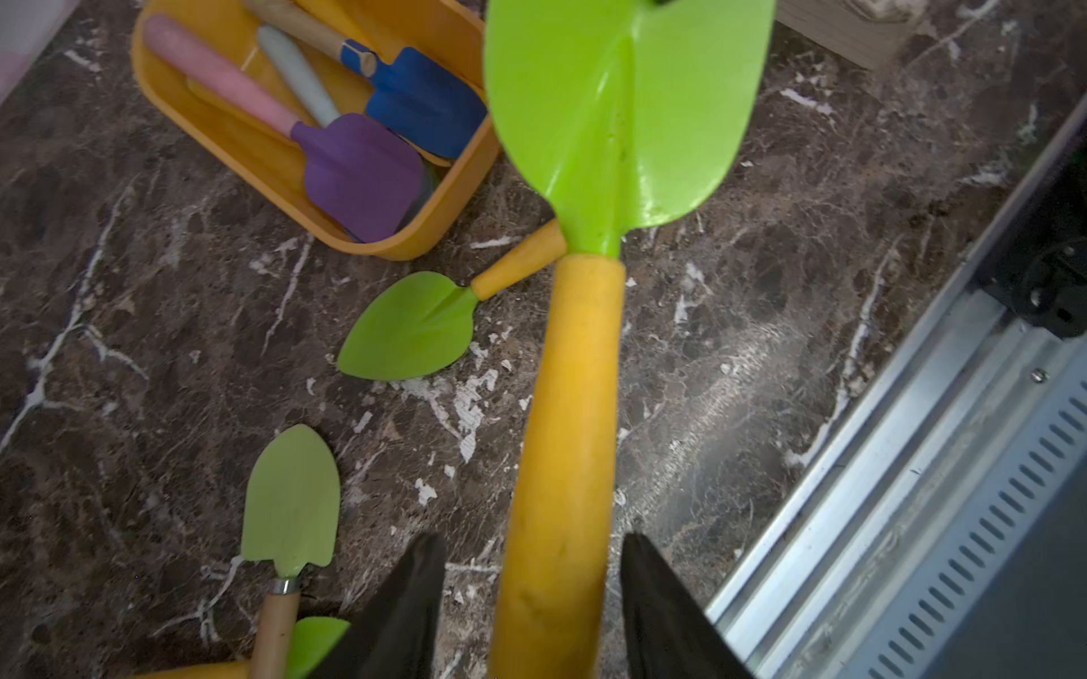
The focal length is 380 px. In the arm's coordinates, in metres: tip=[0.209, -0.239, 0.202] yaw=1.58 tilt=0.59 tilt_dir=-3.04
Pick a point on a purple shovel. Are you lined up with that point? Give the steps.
Purple shovel: pixel (364, 168)
Spot straight below the gripper: (531, 553)
Offset right in the image ≈ -0.130 m
Offset up in the image ≈ 0.187 m
Image right, in the arm's axes = (cos(yaw), sin(yaw)) = (cos(1.58), sin(1.58)) = (-0.009, 1.000)
Image up, in the arm's axes = (-sin(yaw), cos(yaw)) = (-1.000, -0.009)
Move = offset right × image right + offset up × image up = -0.130 × (-0.009, 1.000) + 0.187 × (-1.000, -0.009) = (-0.186, -0.132) m
Goal = tip + move = (0.209, -0.239) + (-0.186, -0.132) = (0.023, -0.371) m
Distance to move = √((-0.186)² + (-0.132)²) = 0.228 m
Lined up (within 0.02 m)? 0.228 ≥ 0.02, so no
